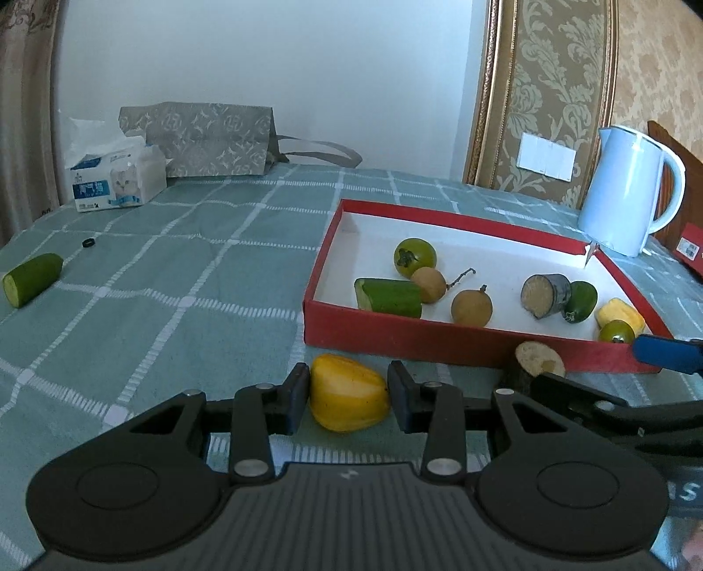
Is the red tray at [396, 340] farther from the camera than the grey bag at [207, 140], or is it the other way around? the grey bag
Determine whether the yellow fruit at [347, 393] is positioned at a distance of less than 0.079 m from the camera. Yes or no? no
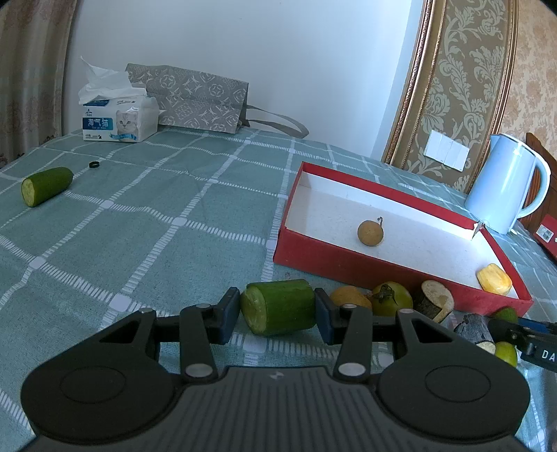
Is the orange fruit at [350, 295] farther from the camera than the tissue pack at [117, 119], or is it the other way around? the tissue pack
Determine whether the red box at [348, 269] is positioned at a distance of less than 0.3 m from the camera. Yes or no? yes
